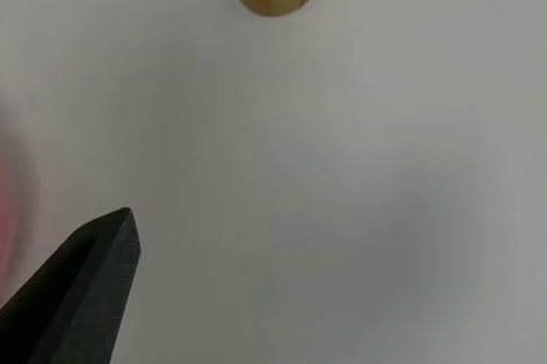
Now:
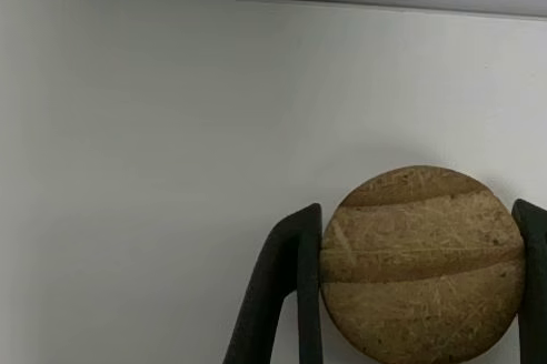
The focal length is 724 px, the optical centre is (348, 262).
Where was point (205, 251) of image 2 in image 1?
out of view
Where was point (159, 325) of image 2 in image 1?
[156, 17]
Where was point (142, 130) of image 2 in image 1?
out of view
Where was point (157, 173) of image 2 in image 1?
out of view
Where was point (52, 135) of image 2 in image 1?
out of view
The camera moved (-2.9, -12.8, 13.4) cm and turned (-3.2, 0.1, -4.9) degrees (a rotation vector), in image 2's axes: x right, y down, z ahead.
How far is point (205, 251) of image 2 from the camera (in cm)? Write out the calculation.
Same point in image 1: out of view, so can't triangulate
Depth by eye: about 13.9 cm
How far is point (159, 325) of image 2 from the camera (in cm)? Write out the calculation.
Same point in image 1: (156, 17)
Lens distortion: small
Corrected for the turn = (156, 17) rotated by (3.2, -0.1, 4.9) degrees = (174, -45)
Shift in y = -45 - 325 = -370 px
Pixels from centre = -45 - 262 = -307 px
Depth = (focal length * move down - pixels from centre * move ahead) / shift = (724 * (-12.8) - (-307) * 13.4) / (-370) = (-9267.2 - (-4113.8)) / (-370) = -5153.4 / (-370) = 13.9 cm
